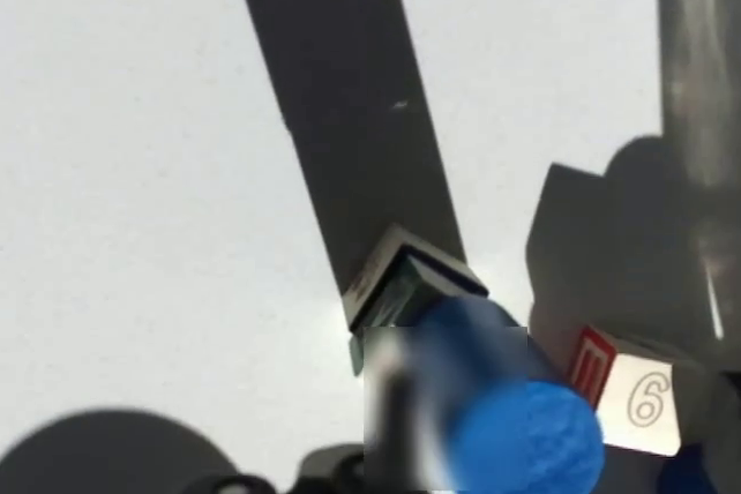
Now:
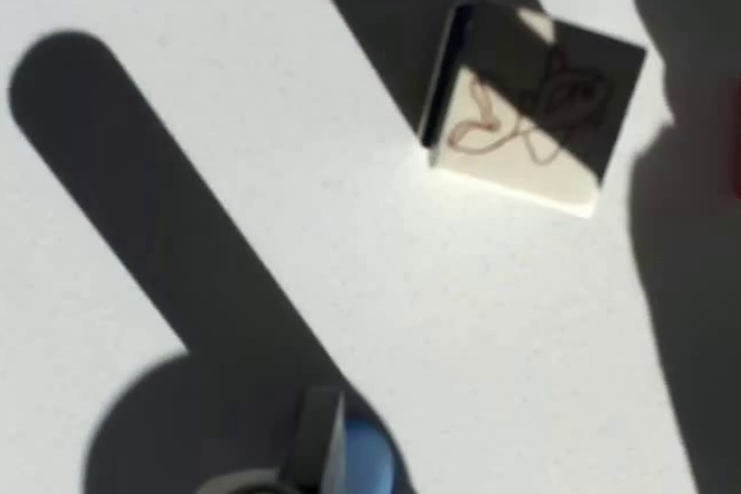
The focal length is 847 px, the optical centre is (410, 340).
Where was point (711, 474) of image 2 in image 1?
out of view
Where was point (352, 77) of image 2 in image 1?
[305, 243]
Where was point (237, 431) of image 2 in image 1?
[128, 482]
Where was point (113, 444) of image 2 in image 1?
[17, 469]
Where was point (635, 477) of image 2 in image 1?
out of view
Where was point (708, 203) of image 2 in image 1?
hidden
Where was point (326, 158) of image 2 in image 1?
[266, 295]
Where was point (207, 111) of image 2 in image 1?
[182, 234]
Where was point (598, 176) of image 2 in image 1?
hidden
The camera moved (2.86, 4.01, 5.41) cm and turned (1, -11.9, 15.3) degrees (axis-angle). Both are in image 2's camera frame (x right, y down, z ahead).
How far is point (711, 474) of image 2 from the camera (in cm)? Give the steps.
In image 1: out of view, so can't triangulate
Depth ~ 23.1 cm
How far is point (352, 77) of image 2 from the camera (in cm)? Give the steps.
In image 1: (305, 243)
Lens distortion: small
Without the rotation = (305, 243) rotated by (-1, 11.9, -15.3) degrees = (460, 266)
Disparity in y = 266 - 77 = 189 px
Pixels from centre = 266 - 340 = -74 px
Depth = (focal length * move down - pixels from centre * move ahead) / disparity = (847 * 4.01 - (-74) * 5.41) / 189 = (3396.47 - (-400.34)) / 189 = 3796.81 / 189 = 20.1 cm
